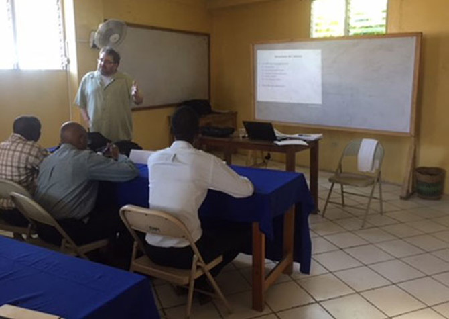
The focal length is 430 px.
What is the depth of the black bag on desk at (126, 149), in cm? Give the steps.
Edge pixels: (117, 148), (142, 148)
True size ≈ 20.3 cm
Size in the image = 142 - 117 = 25 px
Depth = focal length · true size / size in the image = 430 · 20.3 / 25 = 349.2 cm
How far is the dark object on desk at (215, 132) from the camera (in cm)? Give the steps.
Edge pixels: (199, 130), (234, 131)
True size ≈ 34.8 cm
Size in the image = √((234 - 199)² + (131 - 130)²) = 35 px
Depth = focal length · true size / size in the image = 430 · 34.8 / 35 = 427.5 cm
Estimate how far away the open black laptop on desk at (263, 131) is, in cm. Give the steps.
Edge pixels: (242, 121), (279, 140)
True size ≈ 38.8 cm
Size in the image = √((279 - 242)² + (140 - 121)²) = 42 px
Depth = focal length · true size / size in the image = 430 · 38.8 / 42 = 397.2 cm
